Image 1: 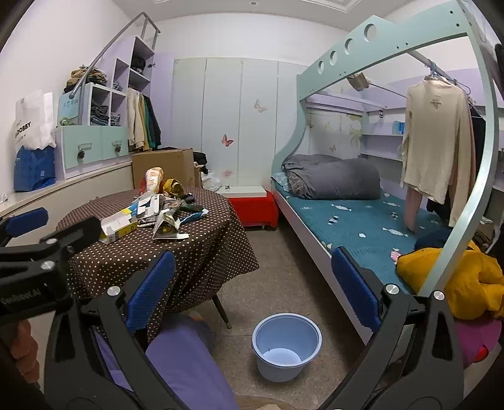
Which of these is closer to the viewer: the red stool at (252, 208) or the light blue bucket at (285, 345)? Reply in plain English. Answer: The light blue bucket is closest.
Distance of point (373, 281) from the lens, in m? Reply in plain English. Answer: It's roughly 0.07 m from the lens.
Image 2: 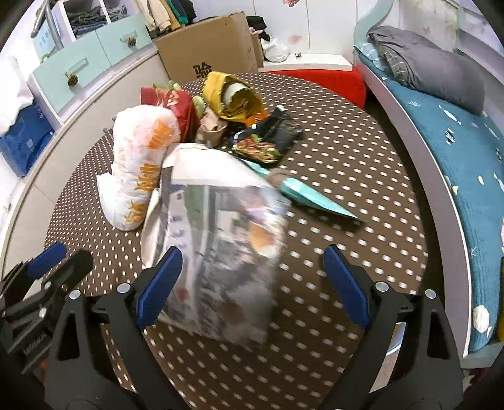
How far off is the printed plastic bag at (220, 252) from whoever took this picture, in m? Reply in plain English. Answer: It's roughly 0.12 m from the lens.
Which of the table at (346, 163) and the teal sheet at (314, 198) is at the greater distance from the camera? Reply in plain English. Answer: It would be the table.
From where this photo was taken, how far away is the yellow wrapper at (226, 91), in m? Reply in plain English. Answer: Around 0.17 m.
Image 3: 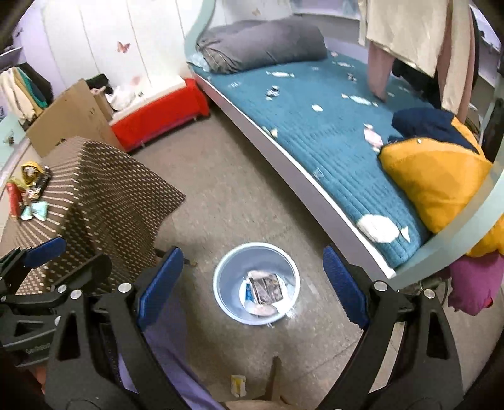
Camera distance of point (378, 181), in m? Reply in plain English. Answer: Point (378, 181) sits about 0.44 m away.
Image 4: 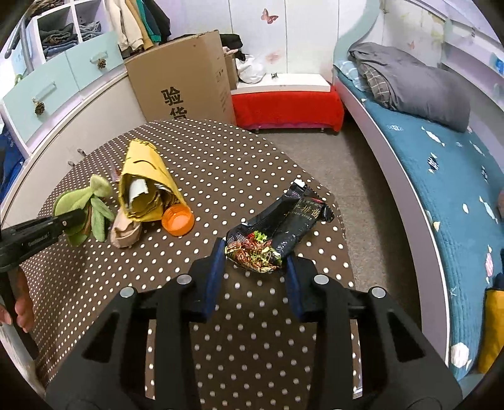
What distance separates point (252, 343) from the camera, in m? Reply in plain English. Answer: I'd estimate 0.11 m.
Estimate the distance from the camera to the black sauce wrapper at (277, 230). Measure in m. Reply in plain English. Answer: It's 0.12 m away.
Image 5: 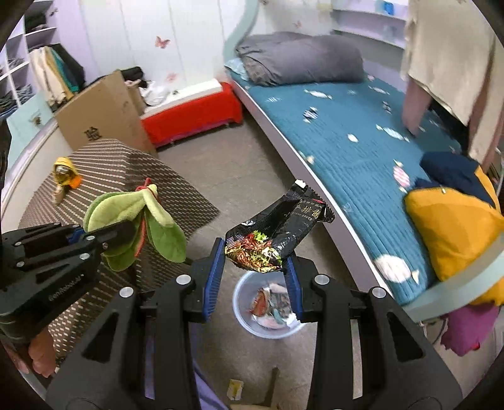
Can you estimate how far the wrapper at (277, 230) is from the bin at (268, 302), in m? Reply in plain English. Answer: Roughly 0.70 m.
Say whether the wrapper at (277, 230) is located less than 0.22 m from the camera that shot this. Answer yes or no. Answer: Yes.
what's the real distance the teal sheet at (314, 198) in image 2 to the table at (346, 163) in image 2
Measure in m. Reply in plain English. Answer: About 0.06 m, straight-line.
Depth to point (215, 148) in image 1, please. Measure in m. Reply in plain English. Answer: The depth is 2.01 m.
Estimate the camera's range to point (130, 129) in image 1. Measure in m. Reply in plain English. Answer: Depth: 1.32 m.
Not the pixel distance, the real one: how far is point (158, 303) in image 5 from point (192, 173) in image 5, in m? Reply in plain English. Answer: ~1.31 m
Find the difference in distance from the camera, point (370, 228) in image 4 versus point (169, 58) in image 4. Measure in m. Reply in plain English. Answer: Around 0.20 m, I think.
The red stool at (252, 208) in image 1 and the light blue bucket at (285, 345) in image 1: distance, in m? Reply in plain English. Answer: Roughly 1.31 m.
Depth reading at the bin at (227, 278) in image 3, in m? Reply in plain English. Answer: Maybe 0.60 m.
